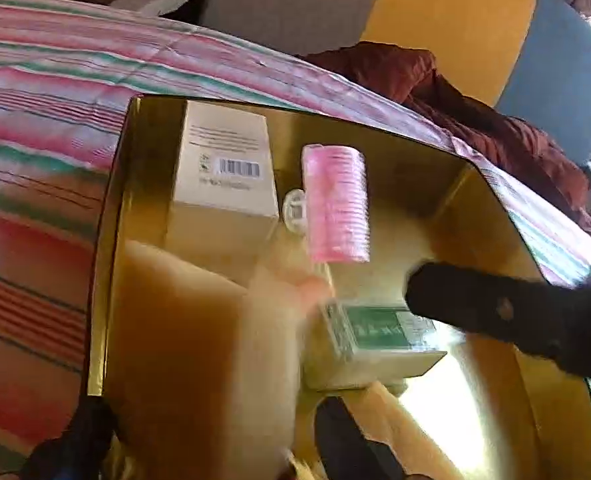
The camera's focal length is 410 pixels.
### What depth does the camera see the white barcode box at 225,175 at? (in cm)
about 20.0 cm

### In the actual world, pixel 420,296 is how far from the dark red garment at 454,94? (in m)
about 0.594 m

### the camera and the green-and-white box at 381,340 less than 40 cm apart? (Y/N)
Y

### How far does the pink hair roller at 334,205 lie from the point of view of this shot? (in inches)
about 8.6 in

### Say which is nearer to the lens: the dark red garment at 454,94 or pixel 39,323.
pixel 39,323

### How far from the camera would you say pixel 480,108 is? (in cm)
about 61.6 cm

